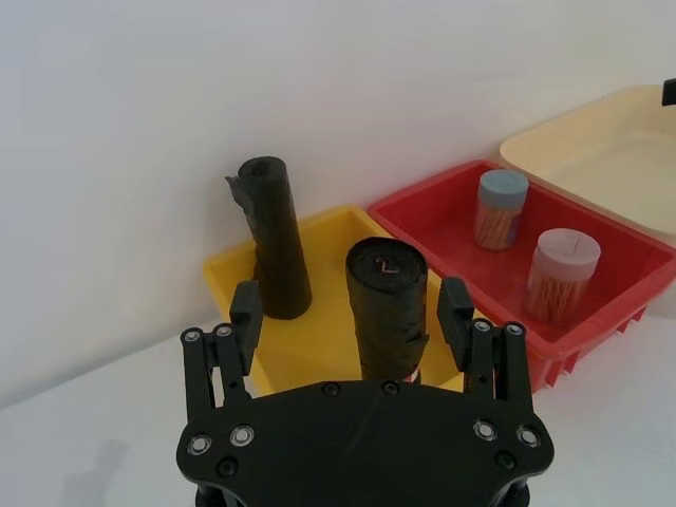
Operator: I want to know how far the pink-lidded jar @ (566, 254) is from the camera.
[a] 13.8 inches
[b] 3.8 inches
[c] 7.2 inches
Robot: [a] 13.8 inches
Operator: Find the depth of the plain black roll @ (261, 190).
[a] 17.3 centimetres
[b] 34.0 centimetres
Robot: [b] 34.0 centimetres
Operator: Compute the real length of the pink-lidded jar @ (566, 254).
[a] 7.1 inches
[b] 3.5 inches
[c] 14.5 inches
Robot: [b] 3.5 inches
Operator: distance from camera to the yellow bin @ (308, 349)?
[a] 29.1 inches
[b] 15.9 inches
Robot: [b] 15.9 inches
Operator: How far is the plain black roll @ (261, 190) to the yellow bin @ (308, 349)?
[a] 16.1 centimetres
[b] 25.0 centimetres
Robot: [a] 16.1 centimetres
